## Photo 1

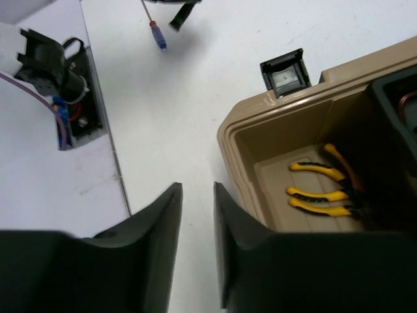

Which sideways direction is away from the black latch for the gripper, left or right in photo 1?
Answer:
left
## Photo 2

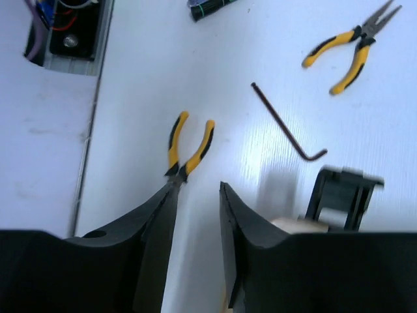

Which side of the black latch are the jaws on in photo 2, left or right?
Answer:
left
